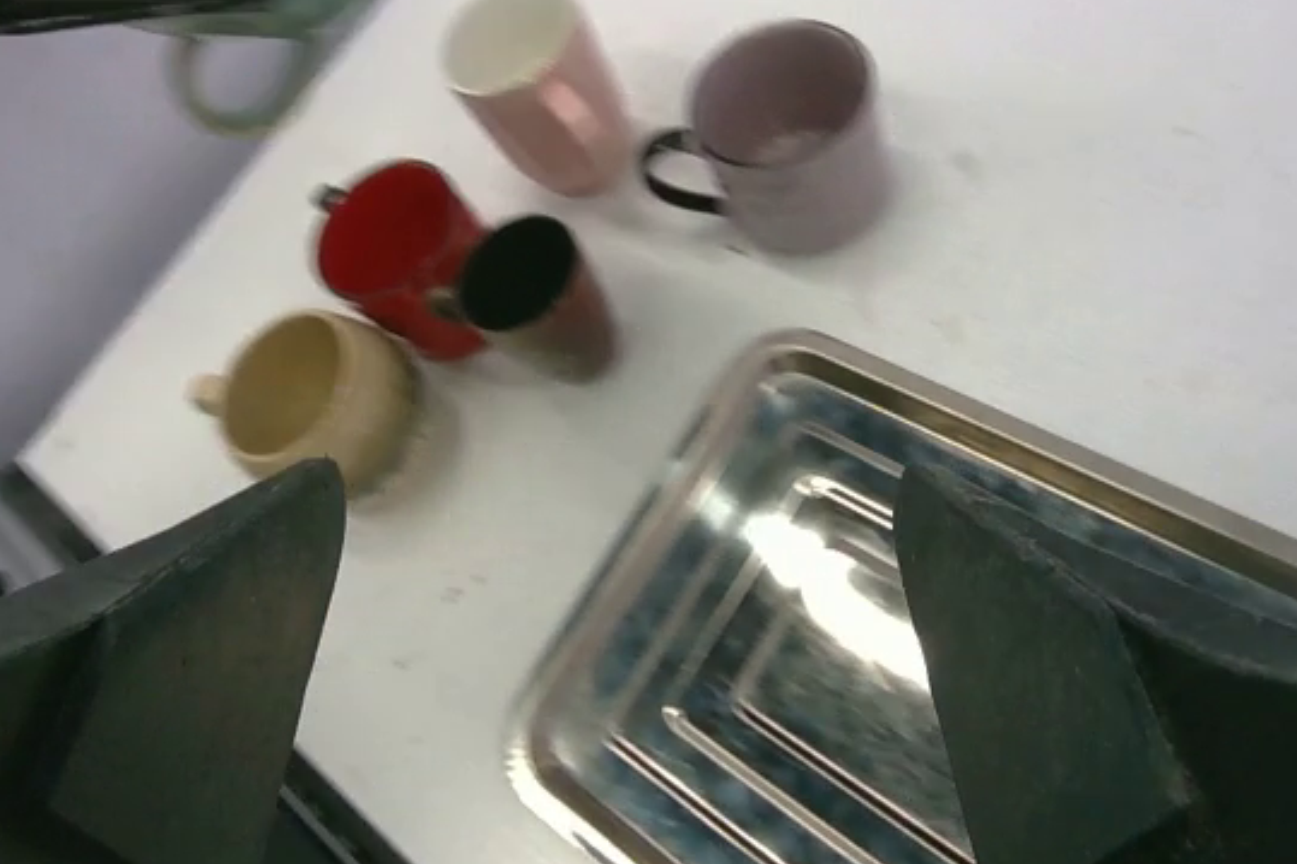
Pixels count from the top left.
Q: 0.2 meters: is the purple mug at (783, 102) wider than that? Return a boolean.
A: False
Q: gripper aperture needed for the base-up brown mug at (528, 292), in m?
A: 0.085
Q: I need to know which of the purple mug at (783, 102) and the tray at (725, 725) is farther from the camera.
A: purple mug
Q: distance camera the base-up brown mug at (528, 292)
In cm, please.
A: 49.9
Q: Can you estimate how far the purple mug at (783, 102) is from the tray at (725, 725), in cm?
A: 31.6
